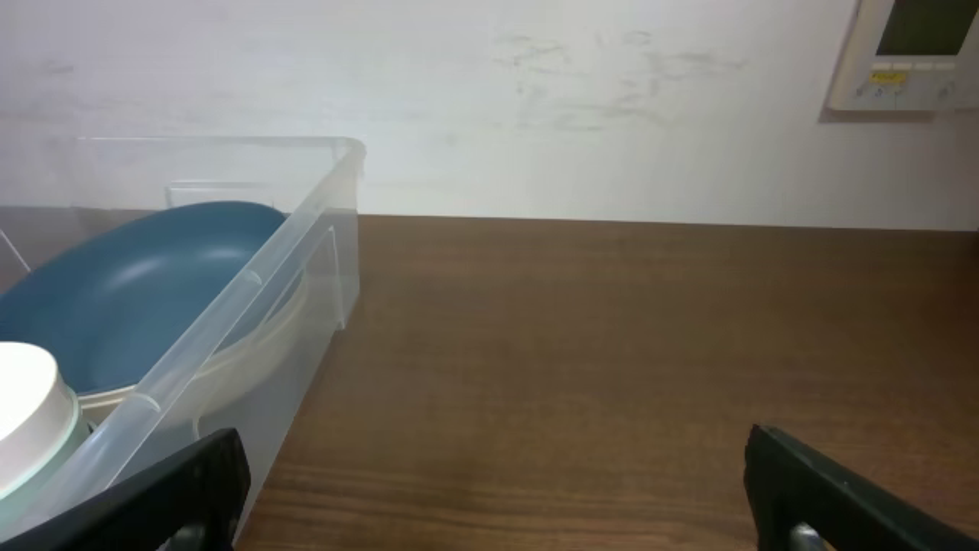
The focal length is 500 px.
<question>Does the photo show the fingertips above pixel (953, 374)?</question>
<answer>No.</answer>
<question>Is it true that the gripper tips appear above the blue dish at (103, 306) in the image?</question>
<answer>No.</answer>
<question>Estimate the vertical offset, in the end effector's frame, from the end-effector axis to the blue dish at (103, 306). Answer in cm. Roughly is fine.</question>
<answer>Shift 11 centimetres down.</answer>
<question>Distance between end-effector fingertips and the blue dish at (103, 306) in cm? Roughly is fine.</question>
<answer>Around 40 centimetres to the blue dish.</answer>
